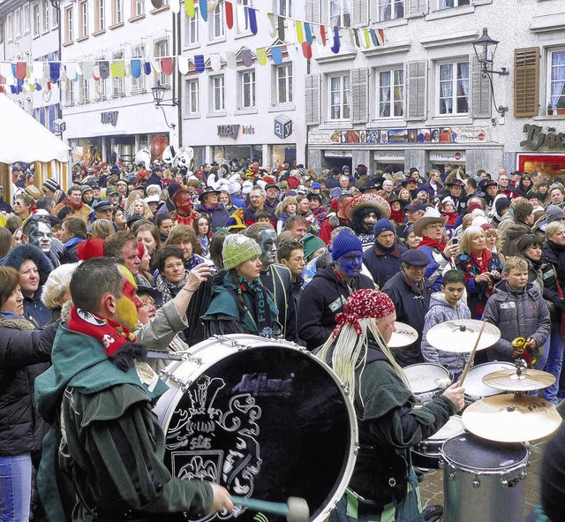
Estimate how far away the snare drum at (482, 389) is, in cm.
484.4
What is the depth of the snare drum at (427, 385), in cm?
456.6
